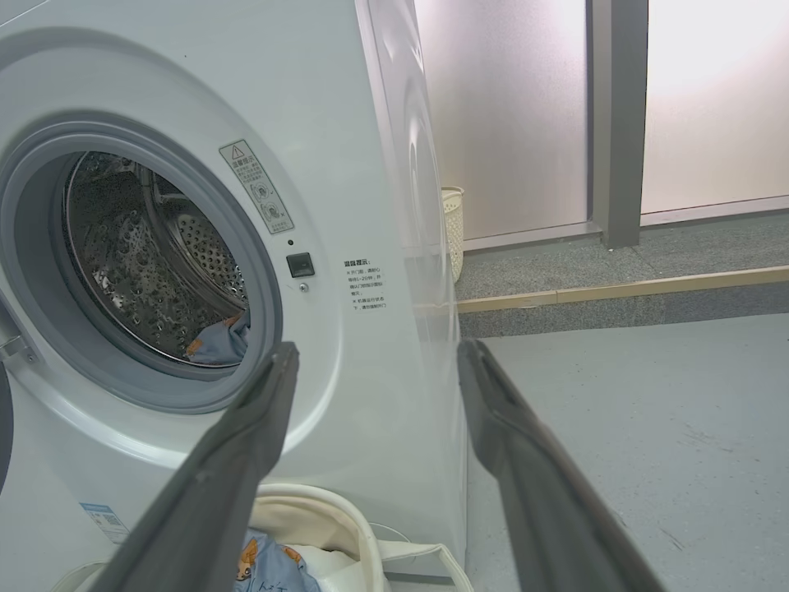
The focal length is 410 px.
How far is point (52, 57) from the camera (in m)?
0.33
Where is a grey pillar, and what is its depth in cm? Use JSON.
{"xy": [607, 187], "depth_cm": 106.7}
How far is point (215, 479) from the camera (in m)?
0.07
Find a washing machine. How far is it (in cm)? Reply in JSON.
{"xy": [74, 108], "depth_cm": 34.5}
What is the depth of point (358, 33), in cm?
26.7
